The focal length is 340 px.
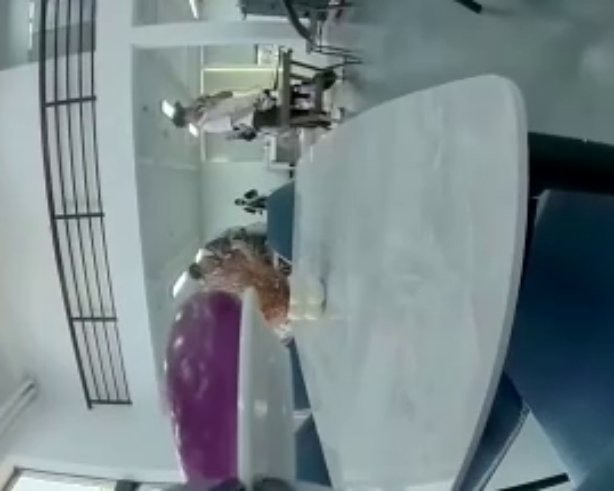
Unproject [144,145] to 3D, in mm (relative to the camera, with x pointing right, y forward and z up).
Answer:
(-2054, 4222, 1370)

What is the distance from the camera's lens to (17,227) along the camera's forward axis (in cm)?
387.1

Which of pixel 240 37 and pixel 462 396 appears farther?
pixel 240 37

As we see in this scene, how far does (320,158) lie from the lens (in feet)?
2.752

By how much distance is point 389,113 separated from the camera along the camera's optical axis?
42.4 centimetres

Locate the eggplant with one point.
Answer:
(204,393)

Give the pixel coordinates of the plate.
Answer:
(247,428)

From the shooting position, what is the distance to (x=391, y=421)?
1.195 ft

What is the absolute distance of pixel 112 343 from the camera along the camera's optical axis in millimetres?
4379

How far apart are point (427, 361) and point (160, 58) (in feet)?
18.947

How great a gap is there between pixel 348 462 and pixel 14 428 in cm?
599.1

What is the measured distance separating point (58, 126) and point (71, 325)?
9.047 feet

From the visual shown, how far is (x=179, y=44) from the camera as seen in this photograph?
3.673 m

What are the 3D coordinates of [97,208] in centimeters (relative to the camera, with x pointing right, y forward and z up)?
(-266.5, 401.4, 56.1)

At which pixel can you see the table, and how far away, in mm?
(411, 293), 351 mm

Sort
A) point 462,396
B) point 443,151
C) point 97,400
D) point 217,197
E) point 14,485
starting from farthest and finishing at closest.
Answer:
point 217,197 → point 97,400 → point 14,485 → point 443,151 → point 462,396

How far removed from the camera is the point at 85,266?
4.125 m

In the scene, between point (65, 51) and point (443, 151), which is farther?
point (65, 51)

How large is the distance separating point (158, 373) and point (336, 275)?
4.718m

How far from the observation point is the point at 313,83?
288.4cm
